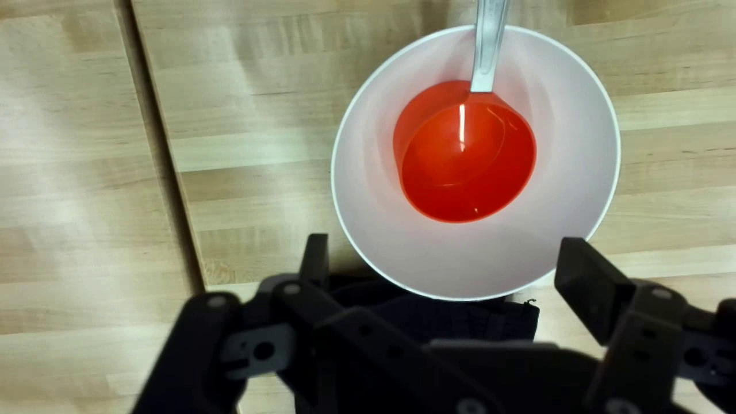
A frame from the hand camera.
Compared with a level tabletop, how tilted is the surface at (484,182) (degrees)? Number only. 77
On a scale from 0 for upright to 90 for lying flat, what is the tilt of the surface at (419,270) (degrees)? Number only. 22
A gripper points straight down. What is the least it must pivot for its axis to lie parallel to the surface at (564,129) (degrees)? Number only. 25
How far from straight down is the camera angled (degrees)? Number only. 20
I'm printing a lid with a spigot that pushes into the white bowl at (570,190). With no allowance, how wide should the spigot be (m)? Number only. 0.17
